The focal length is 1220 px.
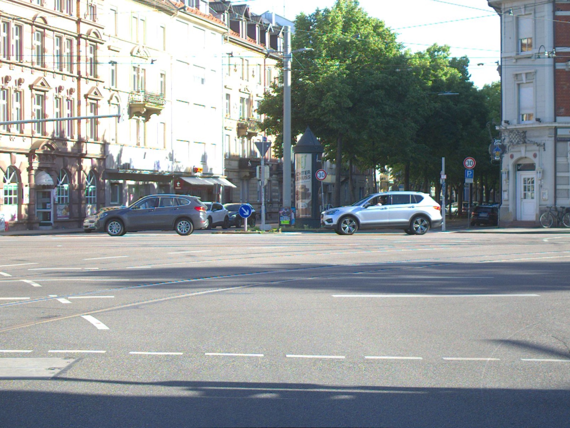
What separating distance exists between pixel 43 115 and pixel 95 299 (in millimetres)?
53299

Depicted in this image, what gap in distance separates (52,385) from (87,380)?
368mm

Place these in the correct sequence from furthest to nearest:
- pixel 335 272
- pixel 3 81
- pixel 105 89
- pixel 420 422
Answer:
pixel 105 89, pixel 3 81, pixel 335 272, pixel 420 422

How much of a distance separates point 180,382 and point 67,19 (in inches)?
2517

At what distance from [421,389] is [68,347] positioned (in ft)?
11.6

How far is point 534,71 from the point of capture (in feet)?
192

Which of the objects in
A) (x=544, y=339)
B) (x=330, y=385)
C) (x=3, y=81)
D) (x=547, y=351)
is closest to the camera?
(x=330, y=385)

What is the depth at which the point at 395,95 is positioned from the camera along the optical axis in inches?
2721

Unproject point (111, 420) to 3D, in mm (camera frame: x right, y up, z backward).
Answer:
(-1126, -1330, -7927)

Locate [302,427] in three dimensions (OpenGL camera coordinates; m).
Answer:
(0.12, -1.35, -7.83)

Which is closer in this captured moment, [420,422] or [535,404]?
[420,422]

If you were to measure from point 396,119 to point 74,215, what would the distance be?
19.8m

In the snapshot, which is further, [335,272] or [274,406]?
[335,272]

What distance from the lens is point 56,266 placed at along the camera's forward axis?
23.6 m

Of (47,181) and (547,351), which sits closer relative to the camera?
(547,351)

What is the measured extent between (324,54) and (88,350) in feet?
196

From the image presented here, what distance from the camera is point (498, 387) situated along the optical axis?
942 centimetres

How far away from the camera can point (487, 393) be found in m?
9.24

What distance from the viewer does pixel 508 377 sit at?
997cm

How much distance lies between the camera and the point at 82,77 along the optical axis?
72686 millimetres

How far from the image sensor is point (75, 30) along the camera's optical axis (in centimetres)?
7153

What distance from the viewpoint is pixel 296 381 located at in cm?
957

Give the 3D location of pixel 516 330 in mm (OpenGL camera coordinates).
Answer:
(2500, -1251, -13163)
